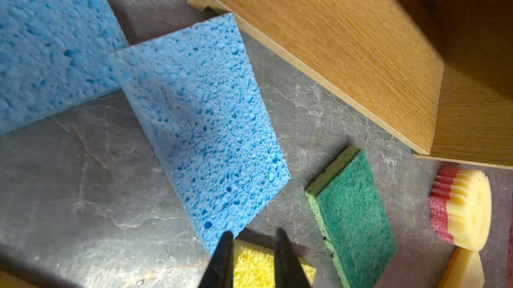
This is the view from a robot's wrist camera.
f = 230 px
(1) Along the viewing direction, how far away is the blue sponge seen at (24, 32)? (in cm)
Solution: Around 9.9 cm
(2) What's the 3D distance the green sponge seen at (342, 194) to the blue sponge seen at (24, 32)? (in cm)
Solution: Around 22.6 cm
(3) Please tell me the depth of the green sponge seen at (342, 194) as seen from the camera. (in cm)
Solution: Around 20.2 cm
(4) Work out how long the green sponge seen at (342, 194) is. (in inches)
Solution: Around 4.7 in
